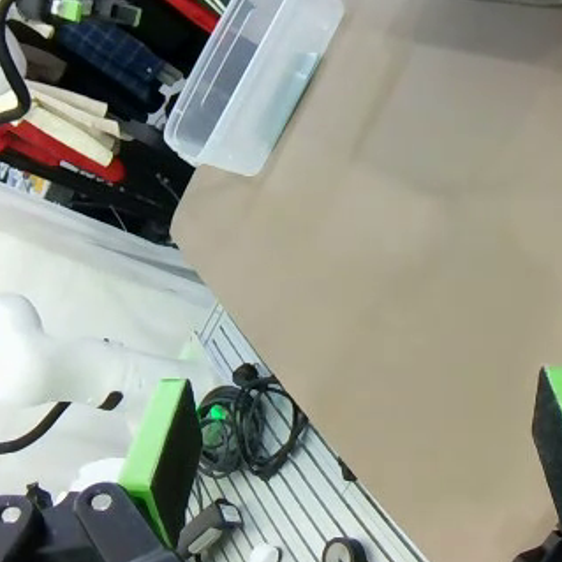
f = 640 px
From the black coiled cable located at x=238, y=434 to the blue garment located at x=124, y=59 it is 1253 millimeters.
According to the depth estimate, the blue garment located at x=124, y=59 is 1762 millimeters from the camera.
